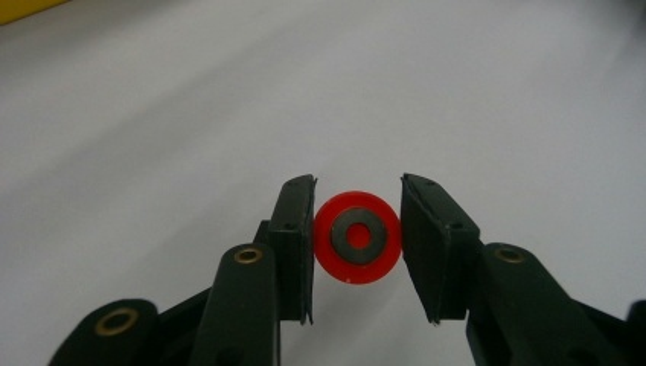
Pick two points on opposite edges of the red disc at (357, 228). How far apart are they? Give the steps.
True size ≈ 2.5 cm
Edges: (357, 191), (357, 282)
Apparent size = 282 - 191 = 91 px
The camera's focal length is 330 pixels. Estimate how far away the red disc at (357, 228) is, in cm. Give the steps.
Distance = focal length × true size / apparent size = 330 × 2.5 / 91 = 9.1 cm
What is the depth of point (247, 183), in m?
0.159
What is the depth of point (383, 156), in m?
0.176
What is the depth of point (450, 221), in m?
0.074
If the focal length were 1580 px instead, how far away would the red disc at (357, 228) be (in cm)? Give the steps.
Distance = focal length × true size / apparent size = 1580 × 2.5 / 91 = 43.4 cm
